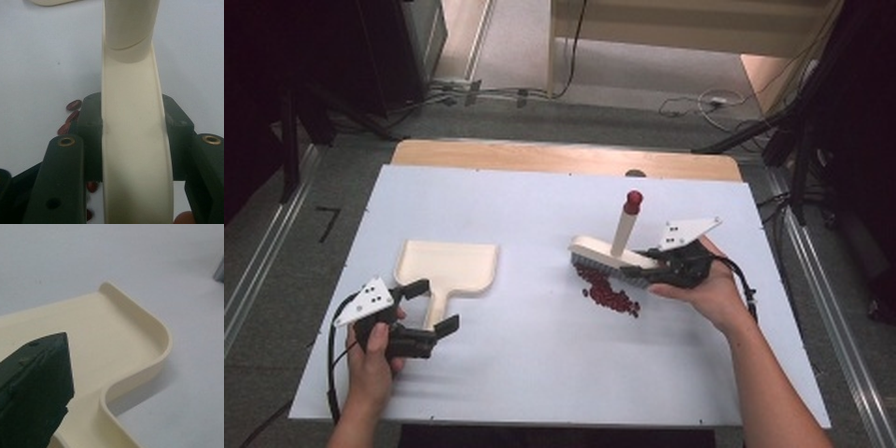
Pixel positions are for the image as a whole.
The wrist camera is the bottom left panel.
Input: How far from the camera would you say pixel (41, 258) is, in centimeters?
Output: 30.1 centimeters
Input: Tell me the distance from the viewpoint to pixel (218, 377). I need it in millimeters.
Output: 186 millimeters
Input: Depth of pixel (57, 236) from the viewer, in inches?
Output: 13.8 inches
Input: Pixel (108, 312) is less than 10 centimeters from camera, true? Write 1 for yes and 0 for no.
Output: 0
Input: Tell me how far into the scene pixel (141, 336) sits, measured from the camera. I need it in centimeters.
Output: 20.8 centimeters
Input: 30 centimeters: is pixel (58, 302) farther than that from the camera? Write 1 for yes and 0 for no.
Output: 0
